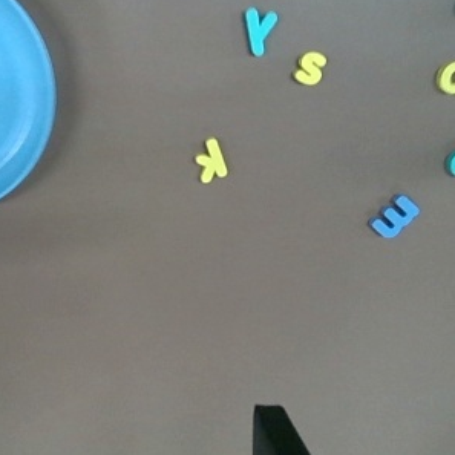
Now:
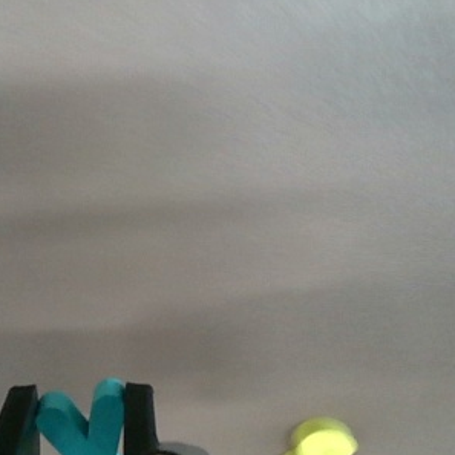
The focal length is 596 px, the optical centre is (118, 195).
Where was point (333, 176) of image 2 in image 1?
out of view
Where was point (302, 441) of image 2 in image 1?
[302, 59]
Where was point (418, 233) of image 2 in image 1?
out of view
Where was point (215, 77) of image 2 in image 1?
out of view
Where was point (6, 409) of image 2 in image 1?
on the gripper
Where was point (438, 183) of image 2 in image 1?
out of view
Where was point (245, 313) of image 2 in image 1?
out of view
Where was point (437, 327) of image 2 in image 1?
[361, 0]
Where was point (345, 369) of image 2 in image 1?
[320, 24]
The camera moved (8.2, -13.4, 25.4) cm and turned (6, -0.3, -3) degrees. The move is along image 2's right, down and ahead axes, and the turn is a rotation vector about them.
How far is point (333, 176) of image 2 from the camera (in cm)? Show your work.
Match in image 1: out of view, so can't triangulate
Depth ~ 18.9 cm
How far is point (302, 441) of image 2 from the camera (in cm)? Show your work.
Match in image 1: (302, 59)
Lens distortion: small
With the camera's turn undone = (302, 59) rotated by (-6, 0.3, 3) degrees = (307, 133)
Shift in y = 133 - 441 = -308 px
Pixels from centre = 133 - 195 = -62 px
Depth = (focal length * move down - pixels from centre * move ahead) / shift = (596 * (-13.4) - (-62) * 25.4) / (-308) = (-7986.4 - (-1574.8)) / (-308) = -6411.6 / (-308) = 20.8 cm
